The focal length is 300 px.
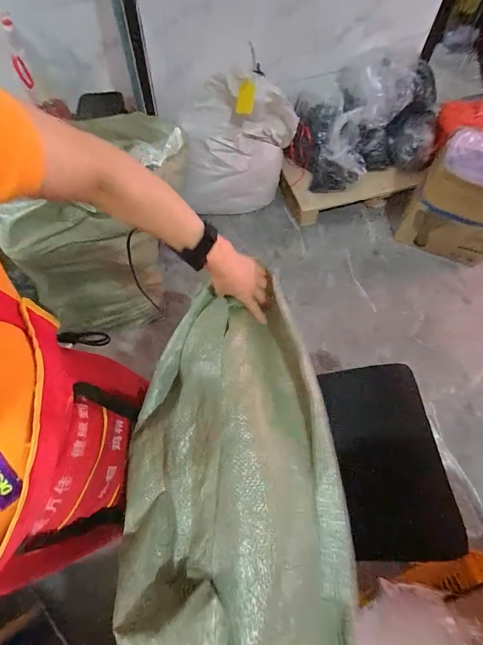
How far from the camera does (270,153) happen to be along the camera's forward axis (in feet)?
4.807

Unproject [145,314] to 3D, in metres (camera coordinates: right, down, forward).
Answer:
(-0.412, -0.032, 1.276)

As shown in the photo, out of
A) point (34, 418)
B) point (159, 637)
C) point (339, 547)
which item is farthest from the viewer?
point (339, 547)

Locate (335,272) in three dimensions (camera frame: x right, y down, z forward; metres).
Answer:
(0.472, -0.252, 1.491)

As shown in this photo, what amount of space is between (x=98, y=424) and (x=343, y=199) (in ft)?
5.061

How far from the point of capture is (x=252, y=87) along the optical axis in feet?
3.873

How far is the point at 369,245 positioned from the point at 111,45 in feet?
4.529

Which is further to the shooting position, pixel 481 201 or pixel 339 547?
pixel 481 201

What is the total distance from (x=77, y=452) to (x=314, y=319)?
47.26 inches

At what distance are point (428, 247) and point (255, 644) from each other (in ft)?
5.276

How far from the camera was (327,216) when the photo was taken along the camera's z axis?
159.0 centimetres

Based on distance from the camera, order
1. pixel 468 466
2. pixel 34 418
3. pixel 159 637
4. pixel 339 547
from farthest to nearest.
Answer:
1. pixel 468 466
2. pixel 339 547
3. pixel 159 637
4. pixel 34 418

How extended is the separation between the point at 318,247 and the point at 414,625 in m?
1.385

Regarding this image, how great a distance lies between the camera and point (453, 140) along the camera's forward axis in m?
1.220

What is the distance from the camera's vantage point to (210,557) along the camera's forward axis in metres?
0.333

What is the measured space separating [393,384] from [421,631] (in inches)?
19.31

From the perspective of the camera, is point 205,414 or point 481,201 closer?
point 205,414

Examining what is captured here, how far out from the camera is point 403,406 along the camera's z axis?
77.2 cm

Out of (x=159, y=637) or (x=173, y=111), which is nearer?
(x=159, y=637)

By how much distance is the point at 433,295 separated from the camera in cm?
138.5

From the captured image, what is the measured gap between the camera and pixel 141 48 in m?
1.012

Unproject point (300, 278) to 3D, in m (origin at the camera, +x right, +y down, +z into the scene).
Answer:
(0.292, -0.219, 1.475)

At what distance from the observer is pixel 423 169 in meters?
1.531
